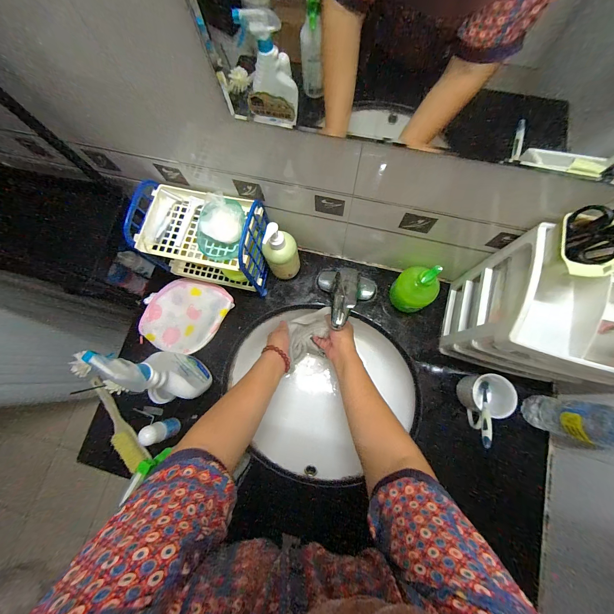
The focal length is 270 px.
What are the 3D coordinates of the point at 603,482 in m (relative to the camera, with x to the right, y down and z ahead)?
(0.479, 0.284, 0.438)

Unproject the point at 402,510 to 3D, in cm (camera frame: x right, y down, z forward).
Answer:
(11.0, 23.5, 31.3)

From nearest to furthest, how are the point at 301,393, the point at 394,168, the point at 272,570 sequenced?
the point at 272,570 → the point at 394,168 → the point at 301,393

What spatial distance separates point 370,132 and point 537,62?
21.10 inches

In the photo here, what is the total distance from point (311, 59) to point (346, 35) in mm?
178

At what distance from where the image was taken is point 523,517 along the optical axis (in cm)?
53.6

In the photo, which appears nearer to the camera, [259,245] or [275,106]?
[275,106]

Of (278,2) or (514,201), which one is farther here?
(278,2)

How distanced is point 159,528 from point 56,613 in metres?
0.071

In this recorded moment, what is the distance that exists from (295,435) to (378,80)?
0.936m

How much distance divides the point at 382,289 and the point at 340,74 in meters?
0.468

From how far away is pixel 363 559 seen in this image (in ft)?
1.054

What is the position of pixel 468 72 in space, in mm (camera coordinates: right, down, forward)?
(313, -452, 524)

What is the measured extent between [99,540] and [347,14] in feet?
2.764

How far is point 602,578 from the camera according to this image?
1.338ft

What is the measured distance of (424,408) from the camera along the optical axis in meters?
0.585

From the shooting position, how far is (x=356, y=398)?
48.2 cm

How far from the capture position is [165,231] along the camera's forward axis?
523 mm

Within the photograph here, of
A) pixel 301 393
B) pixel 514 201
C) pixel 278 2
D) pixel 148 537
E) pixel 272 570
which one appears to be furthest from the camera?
pixel 278 2

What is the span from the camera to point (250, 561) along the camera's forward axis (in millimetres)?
276

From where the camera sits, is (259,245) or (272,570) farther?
(259,245)

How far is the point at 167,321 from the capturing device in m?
0.635

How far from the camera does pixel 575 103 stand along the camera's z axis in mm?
717
